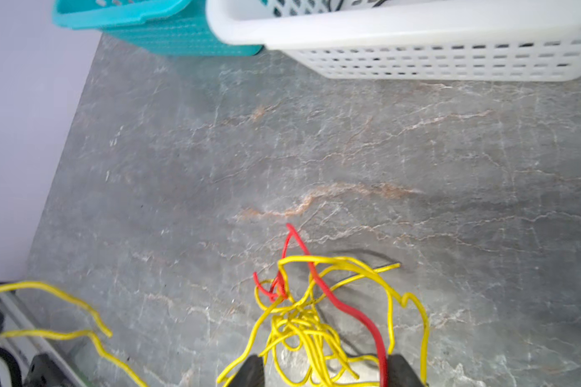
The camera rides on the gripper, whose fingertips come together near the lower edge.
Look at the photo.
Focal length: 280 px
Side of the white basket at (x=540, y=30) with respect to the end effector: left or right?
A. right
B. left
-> A. right
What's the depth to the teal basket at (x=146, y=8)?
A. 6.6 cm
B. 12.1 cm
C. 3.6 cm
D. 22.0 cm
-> D. 22.0 cm
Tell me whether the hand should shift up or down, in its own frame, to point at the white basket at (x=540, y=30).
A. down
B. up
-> B. up
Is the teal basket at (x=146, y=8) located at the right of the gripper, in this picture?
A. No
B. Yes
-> A. No
